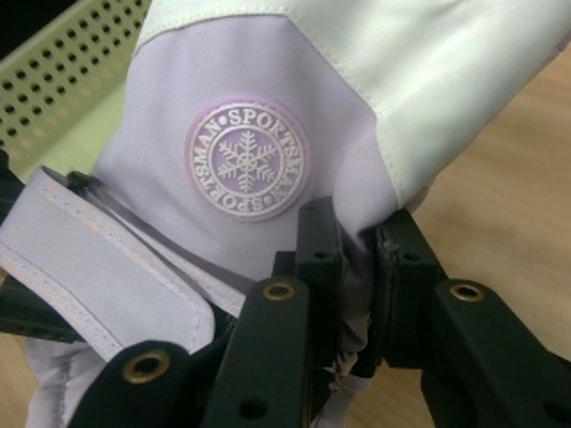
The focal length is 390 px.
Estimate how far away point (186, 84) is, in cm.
9.3
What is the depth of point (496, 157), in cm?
26.6
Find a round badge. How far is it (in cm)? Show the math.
Pixel: (245, 159)
Endpoints: (188, 160), (304, 160)
Size in the image = 304 - 188 = 116 px
Physical size ≈ 2.9 cm
Distance from the camera = focal length * physical size / size in the image = 390 * 2.9 / 116 = 9.8 cm
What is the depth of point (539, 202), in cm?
24.2
